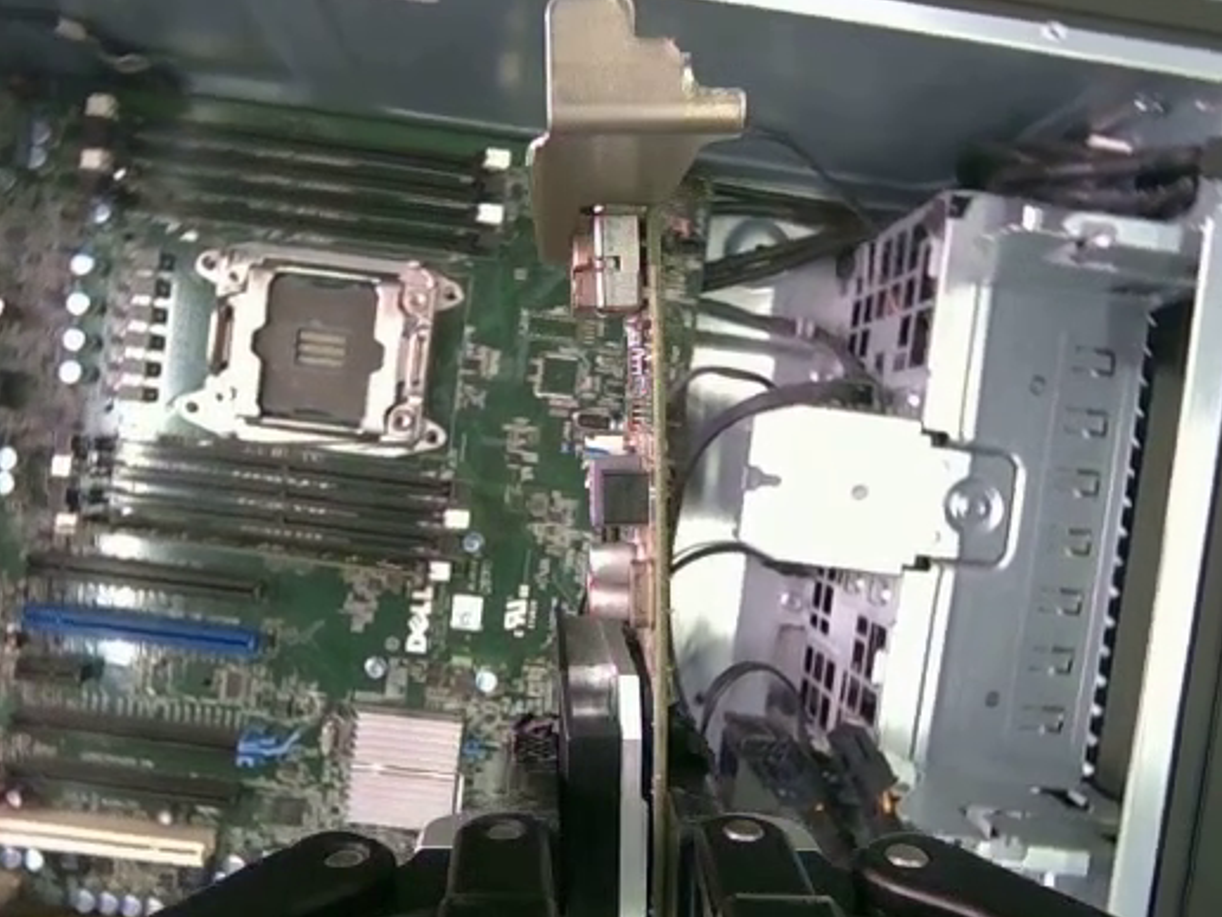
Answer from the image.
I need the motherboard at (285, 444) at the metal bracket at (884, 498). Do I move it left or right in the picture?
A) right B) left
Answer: A)
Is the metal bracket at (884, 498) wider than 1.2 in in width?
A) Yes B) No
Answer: A)
